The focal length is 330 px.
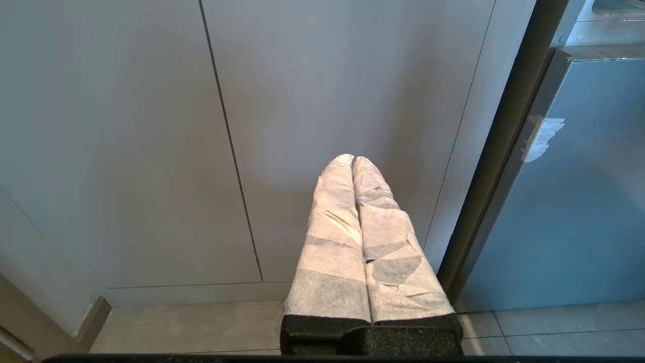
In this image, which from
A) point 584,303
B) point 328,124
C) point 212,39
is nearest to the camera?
point 212,39

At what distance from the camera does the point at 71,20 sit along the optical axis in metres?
0.48

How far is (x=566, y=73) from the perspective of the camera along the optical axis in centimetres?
51.3

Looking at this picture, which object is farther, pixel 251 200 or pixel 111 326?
pixel 111 326

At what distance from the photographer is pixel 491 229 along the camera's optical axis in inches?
29.42

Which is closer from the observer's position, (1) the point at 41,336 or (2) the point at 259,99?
(2) the point at 259,99

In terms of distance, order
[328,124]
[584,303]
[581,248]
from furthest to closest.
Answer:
[584,303], [581,248], [328,124]

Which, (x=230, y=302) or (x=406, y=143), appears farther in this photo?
(x=230, y=302)

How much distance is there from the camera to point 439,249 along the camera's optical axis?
36.37 inches

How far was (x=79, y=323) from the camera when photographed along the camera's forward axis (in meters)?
0.91

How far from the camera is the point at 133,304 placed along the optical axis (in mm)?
1008

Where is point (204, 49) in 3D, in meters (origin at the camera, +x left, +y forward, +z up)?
(0.192, 0.527, 0.216)

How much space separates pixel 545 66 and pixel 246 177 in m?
0.60

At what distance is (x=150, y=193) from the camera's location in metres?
0.72

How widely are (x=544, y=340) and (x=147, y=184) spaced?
115.2 cm

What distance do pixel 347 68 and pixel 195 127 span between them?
0.996 ft

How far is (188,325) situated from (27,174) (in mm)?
582

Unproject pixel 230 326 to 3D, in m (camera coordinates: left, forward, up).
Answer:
(0.280, 0.979, -0.429)

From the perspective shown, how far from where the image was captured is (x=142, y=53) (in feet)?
1.72

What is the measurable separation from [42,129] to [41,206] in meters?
0.22

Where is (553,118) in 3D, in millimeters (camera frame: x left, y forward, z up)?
(-398, 562, 113)

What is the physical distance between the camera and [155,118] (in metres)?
0.60

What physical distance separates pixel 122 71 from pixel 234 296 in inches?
28.26
